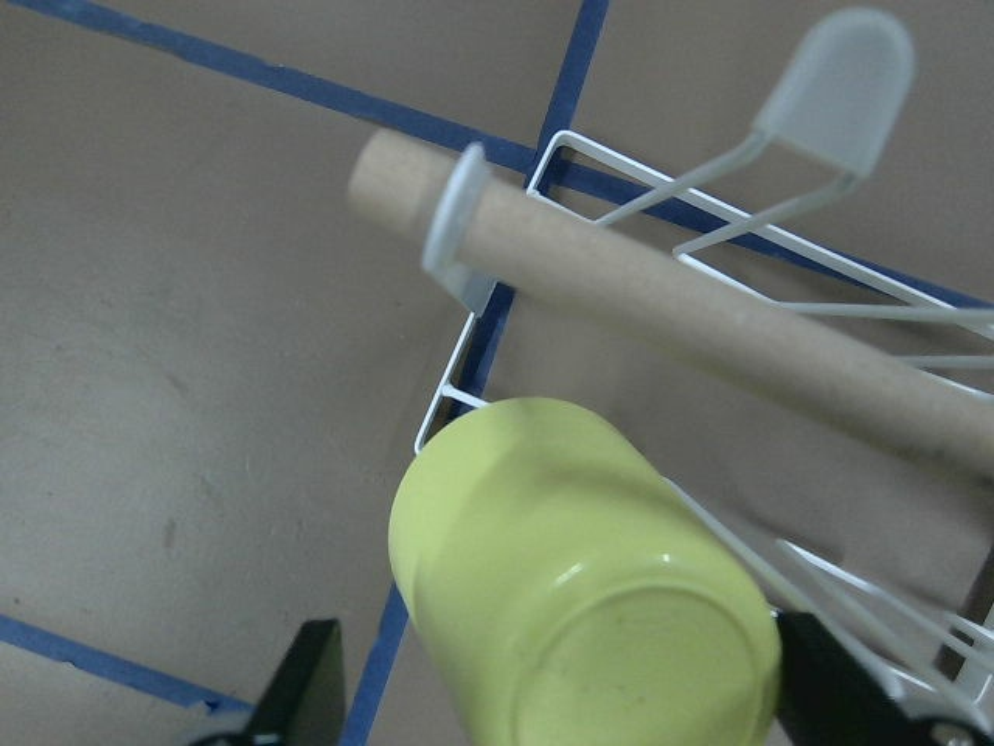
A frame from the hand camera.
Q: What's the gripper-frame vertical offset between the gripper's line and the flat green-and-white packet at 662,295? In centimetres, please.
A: no flat green-and-white packet in view
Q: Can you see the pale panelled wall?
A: no
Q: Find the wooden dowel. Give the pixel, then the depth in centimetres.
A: 699,311, 10 centimeters
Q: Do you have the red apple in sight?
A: no
